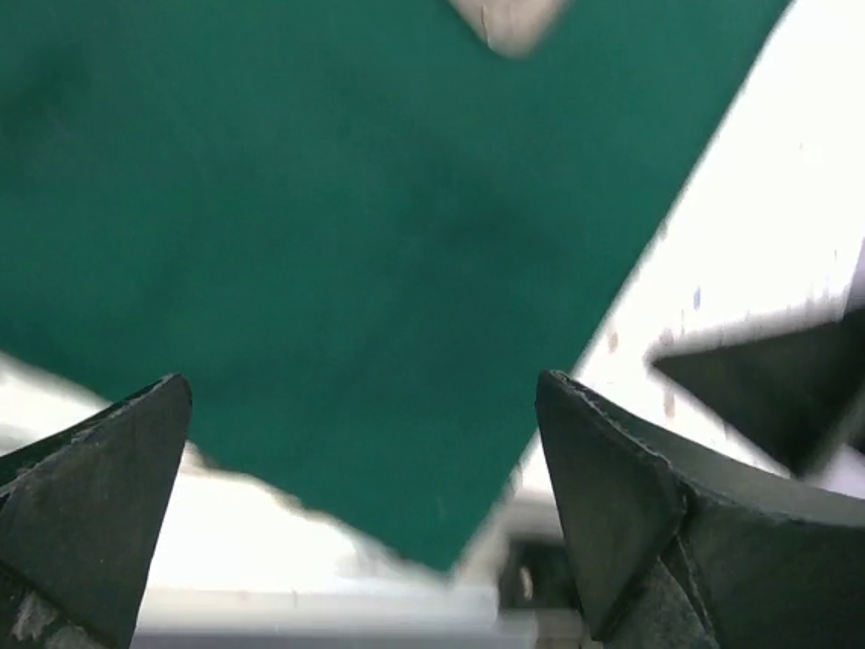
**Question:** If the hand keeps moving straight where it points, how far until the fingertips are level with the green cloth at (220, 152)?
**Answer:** 19.4cm.

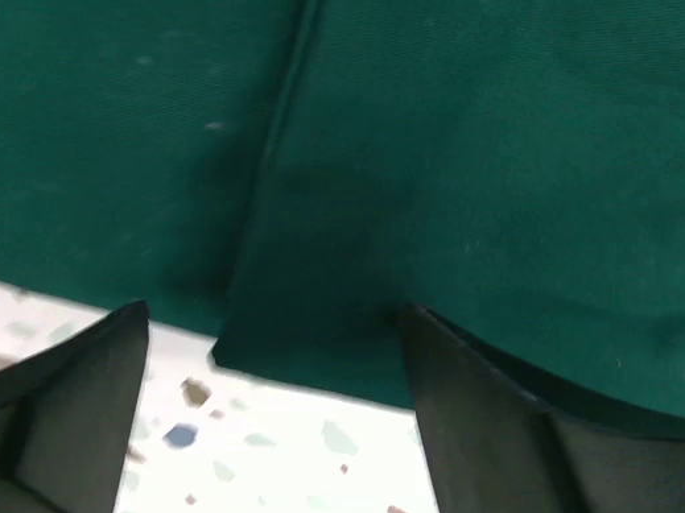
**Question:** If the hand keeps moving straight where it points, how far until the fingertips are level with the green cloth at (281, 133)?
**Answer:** 2.9cm.

